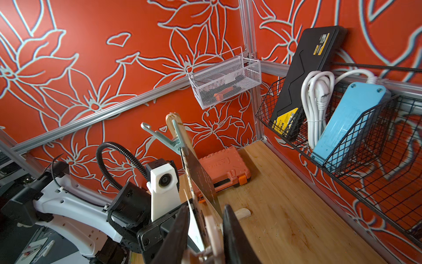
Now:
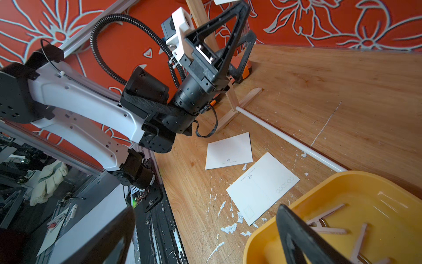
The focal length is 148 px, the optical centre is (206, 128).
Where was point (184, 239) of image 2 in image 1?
out of view
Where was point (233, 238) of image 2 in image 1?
out of view
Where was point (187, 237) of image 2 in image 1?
out of view
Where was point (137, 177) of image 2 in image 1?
[108, 262]
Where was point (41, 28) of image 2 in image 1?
[82, 100]
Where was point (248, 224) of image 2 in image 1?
out of view
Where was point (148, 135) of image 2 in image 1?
moved
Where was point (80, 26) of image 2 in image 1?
[113, 103]
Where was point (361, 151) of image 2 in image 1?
out of view
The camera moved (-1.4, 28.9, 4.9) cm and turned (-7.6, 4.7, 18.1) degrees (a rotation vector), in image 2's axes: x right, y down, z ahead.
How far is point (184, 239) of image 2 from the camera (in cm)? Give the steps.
Match in image 1: out of view, so can't triangulate
Depth ≈ 35.8 cm
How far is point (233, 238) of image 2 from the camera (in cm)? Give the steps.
Match in image 1: out of view, so can't triangulate
Depth ≈ 31.2 cm
